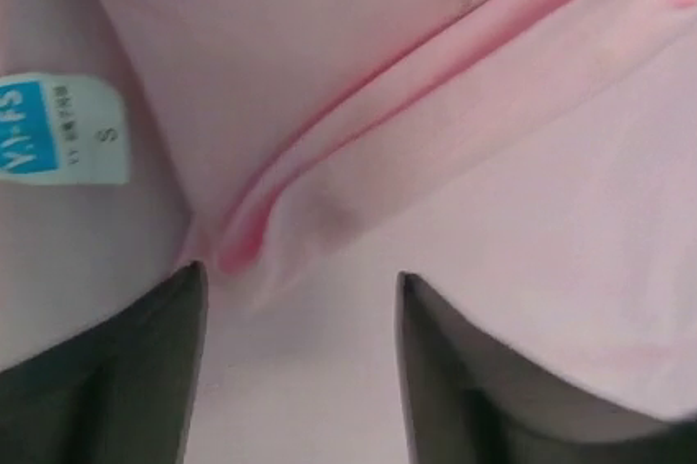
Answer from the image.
Which thirds line would the size label at pixel (x=50, y=128) have to cross the centre of the frame to reach: left or right?

right

Would a gripper starting at the right edge of the image have less or more risk of hitting the pink cloth at pixel (x=591, y=204) than one at the left edge?

more

